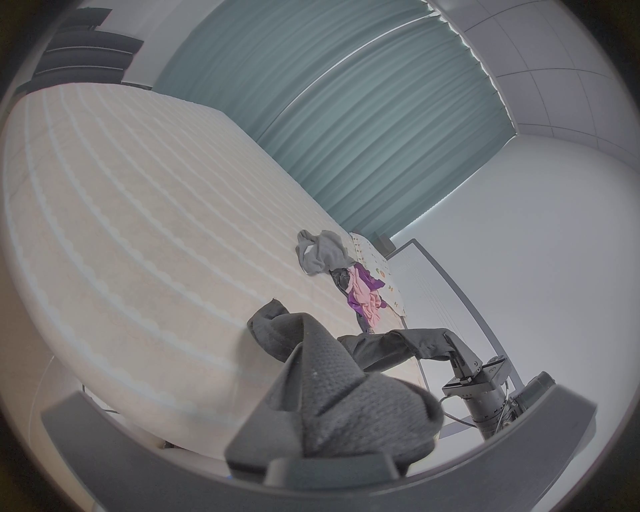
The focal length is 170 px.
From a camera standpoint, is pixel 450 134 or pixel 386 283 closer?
pixel 386 283

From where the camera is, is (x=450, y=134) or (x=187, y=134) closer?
(x=187, y=134)

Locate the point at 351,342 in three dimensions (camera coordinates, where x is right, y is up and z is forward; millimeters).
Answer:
(45, -123, 226)

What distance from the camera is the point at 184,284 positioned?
23.2cm

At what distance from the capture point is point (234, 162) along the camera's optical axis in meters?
0.625

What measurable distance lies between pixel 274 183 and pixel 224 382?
0.882 m

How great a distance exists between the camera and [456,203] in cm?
138.4

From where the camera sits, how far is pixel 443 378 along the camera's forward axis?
64.0cm

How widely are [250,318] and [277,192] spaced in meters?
0.664

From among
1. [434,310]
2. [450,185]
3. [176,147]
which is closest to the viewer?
[176,147]

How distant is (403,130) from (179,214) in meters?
1.830

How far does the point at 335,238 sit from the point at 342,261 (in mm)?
94

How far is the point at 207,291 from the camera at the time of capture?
0.259 m

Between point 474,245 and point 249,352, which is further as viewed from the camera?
point 474,245

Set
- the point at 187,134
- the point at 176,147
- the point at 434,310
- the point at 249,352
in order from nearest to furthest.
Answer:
1. the point at 249,352
2. the point at 176,147
3. the point at 187,134
4. the point at 434,310

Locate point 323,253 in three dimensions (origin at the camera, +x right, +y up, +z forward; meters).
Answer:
(0.014, 0.008, 0.564)

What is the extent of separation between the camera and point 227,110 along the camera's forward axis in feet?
4.060

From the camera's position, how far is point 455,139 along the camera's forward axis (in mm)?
1263

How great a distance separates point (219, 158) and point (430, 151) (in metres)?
1.827

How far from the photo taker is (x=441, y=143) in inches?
51.70

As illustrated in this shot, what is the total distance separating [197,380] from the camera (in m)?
0.165

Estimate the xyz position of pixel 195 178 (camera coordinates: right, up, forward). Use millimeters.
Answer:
(-340, 213, 386)

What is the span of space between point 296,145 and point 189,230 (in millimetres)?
1506
